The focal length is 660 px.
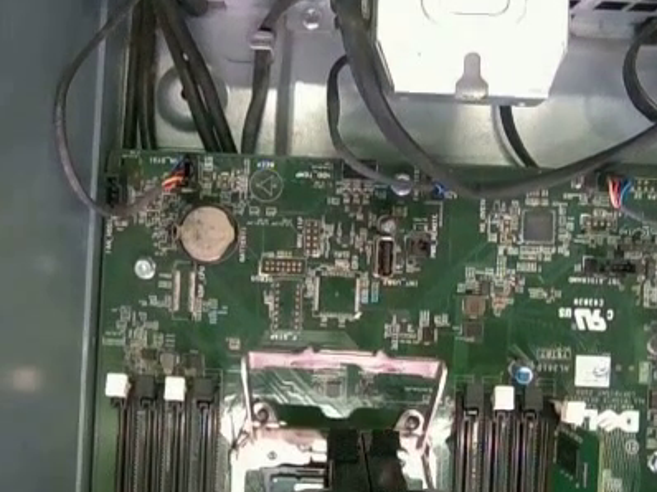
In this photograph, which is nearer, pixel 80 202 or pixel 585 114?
pixel 80 202

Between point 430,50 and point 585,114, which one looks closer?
point 430,50

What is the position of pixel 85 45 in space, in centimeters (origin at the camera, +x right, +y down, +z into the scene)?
(-8.4, -6.9, 22.0)

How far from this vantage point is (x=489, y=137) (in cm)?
25.6

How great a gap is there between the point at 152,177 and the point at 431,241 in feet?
0.351

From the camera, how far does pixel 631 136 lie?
0.840 ft

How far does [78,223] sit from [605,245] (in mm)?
191

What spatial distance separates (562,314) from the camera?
24.6 cm

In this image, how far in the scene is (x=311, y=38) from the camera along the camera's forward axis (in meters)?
0.256

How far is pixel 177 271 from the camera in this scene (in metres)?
0.246

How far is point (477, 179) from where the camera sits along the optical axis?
0.243 metres

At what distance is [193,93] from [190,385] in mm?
110

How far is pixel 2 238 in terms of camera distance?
17.3 cm

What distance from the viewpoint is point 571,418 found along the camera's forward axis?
0.743ft

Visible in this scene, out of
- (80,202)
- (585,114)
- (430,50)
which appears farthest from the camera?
(585,114)

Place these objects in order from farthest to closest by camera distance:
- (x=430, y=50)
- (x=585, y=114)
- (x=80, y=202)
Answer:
(x=585, y=114), (x=80, y=202), (x=430, y=50)

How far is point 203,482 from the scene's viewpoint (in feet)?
0.808

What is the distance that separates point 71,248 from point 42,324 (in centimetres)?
3.1

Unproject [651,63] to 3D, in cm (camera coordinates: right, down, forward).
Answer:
(12.9, -7.3, 25.7)

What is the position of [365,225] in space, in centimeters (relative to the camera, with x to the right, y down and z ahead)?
(1.4, -0.8, 24.5)

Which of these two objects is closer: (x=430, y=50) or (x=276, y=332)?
(x=430, y=50)

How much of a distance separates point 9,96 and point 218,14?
112 millimetres

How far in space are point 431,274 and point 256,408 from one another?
0.082 m
